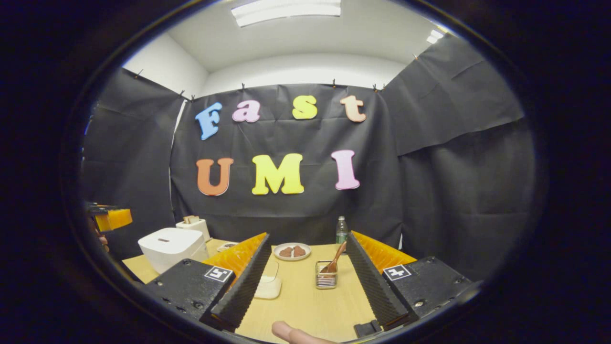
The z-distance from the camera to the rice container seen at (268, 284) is 410 millimeters.
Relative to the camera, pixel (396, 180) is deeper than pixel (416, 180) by 154 millimeters.
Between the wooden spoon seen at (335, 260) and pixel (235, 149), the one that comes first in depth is the wooden spoon seen at (335, 260).
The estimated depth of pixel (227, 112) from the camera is 1034 millimeters.
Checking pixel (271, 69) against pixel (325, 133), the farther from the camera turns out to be pixel (271, 69).
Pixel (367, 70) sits 1279 millimeters from the camera.
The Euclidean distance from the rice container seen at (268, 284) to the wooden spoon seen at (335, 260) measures 266 millimeters.
